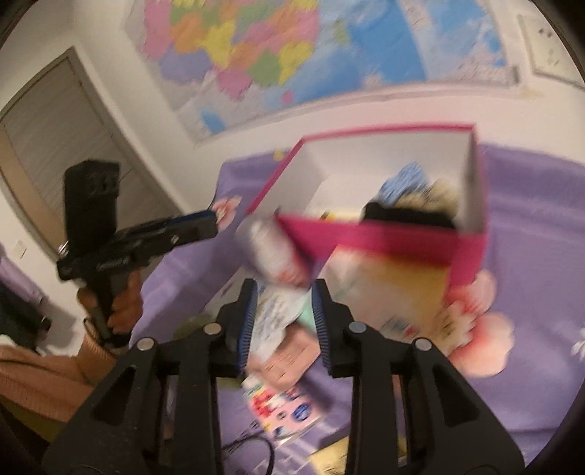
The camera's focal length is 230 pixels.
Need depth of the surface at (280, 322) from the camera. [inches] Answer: 8.0 inches
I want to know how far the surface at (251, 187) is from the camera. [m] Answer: 0.599 meters
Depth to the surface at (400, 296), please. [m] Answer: 0.163 meters
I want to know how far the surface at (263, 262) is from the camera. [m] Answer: 0.252 meters
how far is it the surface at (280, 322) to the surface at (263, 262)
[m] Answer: 0.074 meters
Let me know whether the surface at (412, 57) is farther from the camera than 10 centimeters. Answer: yes
